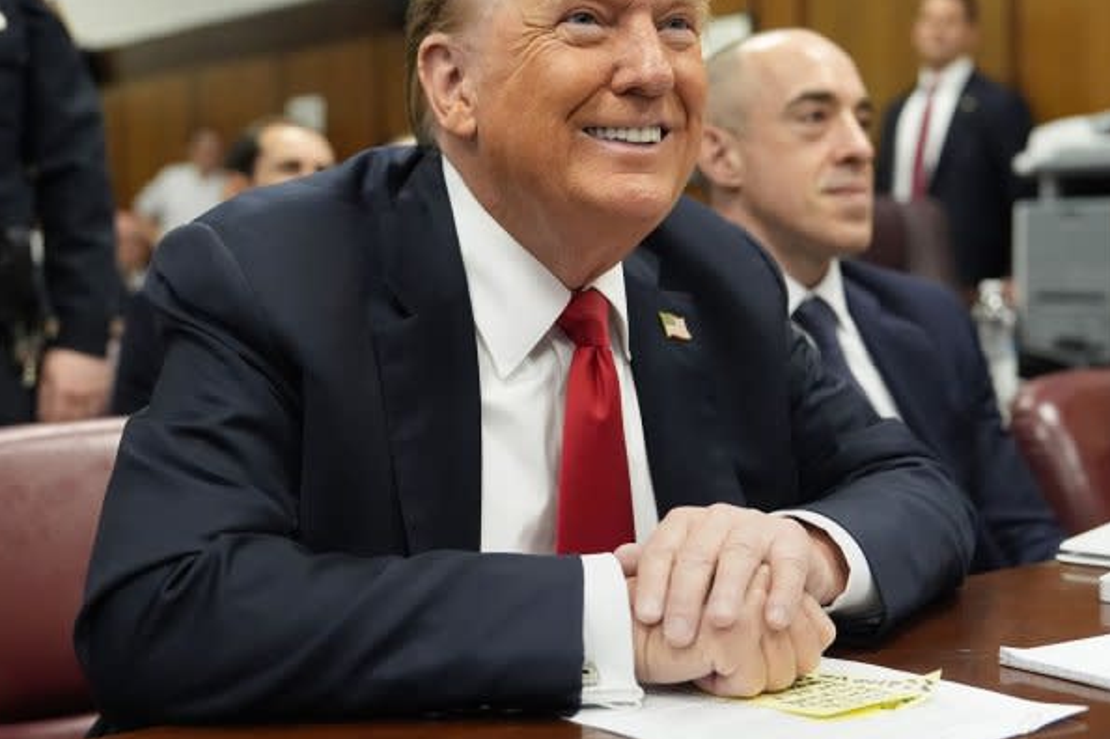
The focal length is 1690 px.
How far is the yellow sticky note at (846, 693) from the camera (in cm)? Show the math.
Opposite edges: (761, 695), (924, 695)
Real span: about 11.9 cm
Span in the image = 924 - 761 = 163 px
Depth = focal length * real span / span in the image = 1690 * 11.9 / 163 = 123.4 cm
